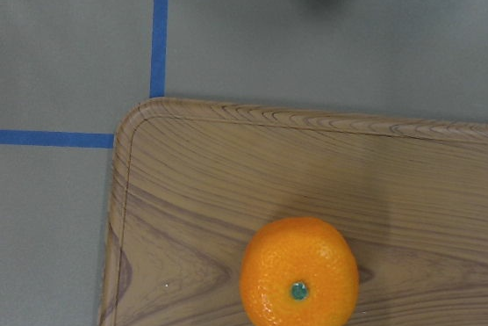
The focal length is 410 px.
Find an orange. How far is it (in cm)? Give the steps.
Location: (299, 275)
Opposite edges: (241, 299), (354, 262)
Size in the image = √((354 − 241)² + (299 − 262)²) = 119 px
Real size ≈ 6.8 cm
Distance = focal length × real size ÷ size in the image = 410 × 6.8 ÷ 119 = 23.4 cm
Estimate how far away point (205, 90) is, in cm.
28.9
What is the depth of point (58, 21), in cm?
28.7
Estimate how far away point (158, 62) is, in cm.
28.9
